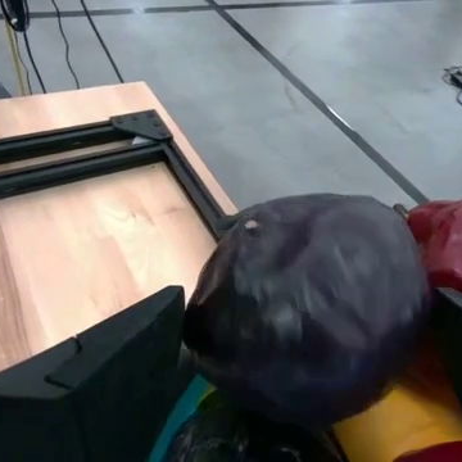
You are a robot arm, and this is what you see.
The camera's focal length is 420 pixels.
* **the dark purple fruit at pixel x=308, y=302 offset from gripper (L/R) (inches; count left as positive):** +0.1
